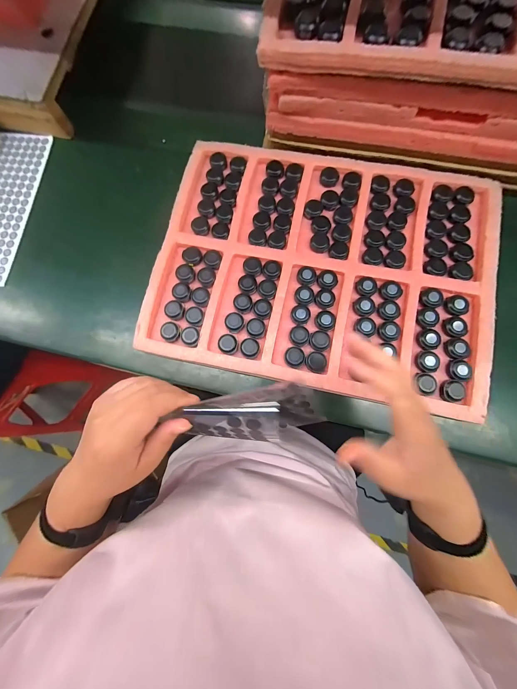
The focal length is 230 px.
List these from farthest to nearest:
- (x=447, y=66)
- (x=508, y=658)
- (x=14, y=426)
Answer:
(x=14, y=426) > (x=447, y=66) > (x=508, y=658)

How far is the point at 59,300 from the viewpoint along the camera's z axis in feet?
1.293

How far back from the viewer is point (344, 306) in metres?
0.349

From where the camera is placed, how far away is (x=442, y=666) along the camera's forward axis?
0.153 m

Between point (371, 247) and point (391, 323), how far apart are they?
0.413 ft

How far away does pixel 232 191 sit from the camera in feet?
1.278

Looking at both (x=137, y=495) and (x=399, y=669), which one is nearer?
(x=399, y=669)

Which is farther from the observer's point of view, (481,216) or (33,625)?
(481,216)

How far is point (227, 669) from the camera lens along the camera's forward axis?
147 mm

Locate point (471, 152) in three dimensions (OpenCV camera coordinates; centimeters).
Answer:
(31.0, -27.9, 34.0)

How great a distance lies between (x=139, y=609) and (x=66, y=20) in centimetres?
82.4

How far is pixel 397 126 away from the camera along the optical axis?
33.3cm

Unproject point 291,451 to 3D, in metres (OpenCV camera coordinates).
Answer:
(0.053, 0.171, 0.372)

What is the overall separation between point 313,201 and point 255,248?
12.4 cm

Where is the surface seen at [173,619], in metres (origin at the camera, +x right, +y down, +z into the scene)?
(-0.059, 0.190, 0.162)

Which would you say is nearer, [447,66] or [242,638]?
[242,638]

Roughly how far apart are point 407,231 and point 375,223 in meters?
0.051

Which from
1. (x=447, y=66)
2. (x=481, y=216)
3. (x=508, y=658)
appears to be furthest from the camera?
(x=481, y=216)

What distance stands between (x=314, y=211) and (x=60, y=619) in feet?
1.684

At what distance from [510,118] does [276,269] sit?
348 millimetres

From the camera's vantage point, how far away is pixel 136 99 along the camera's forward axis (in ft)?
1.666

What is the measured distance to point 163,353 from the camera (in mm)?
344

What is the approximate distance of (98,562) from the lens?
0.201 metres
